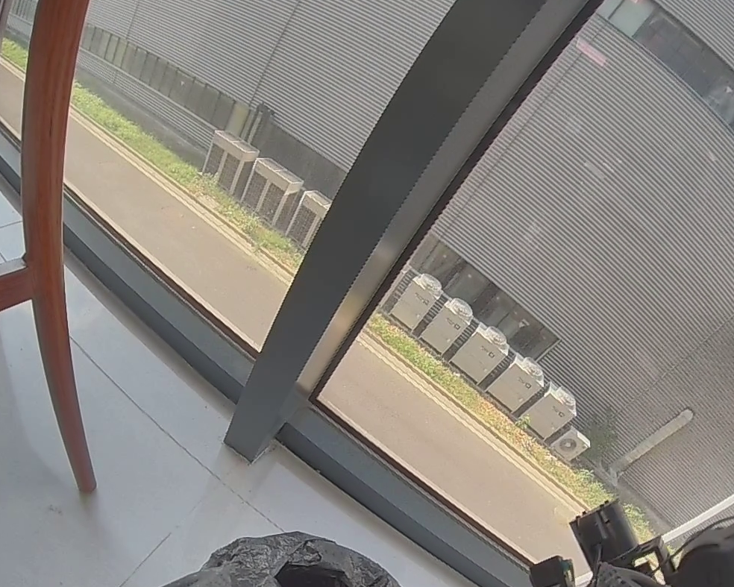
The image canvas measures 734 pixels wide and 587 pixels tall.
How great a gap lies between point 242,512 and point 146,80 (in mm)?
784

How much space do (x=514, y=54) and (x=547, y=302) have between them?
31.1cm

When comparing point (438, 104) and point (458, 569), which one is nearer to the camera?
point (438, 104)

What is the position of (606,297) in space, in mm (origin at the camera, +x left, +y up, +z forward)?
(-316, 7, 463)

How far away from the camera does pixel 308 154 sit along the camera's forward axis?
573 mm

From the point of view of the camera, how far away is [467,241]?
519 mm

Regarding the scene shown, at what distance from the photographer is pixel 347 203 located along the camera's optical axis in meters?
0.396

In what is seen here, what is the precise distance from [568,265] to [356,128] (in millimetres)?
335

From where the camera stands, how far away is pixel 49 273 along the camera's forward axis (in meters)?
0.231

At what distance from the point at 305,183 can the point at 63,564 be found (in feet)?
2.040

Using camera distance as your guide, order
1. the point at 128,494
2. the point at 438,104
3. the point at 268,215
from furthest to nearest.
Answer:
the point at 268,215 > the point at 128,494 > the point at 438,104

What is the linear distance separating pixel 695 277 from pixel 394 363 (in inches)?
18.01

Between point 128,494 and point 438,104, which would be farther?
point 128,494

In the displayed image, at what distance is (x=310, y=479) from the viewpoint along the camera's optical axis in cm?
62.7

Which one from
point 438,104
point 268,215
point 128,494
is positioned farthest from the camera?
point 268,215

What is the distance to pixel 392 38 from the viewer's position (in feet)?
1.558

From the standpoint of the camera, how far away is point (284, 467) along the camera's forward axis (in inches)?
24.54

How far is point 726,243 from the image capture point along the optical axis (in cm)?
37.8

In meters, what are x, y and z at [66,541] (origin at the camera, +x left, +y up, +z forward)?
(0.406, -0.293, 0.365)

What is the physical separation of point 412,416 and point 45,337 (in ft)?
1.758

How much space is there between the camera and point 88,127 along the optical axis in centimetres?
75.6

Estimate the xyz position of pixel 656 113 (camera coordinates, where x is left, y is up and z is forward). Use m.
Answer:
(-0.328, 0.231, 0.379)

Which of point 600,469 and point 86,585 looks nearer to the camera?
point 86,585
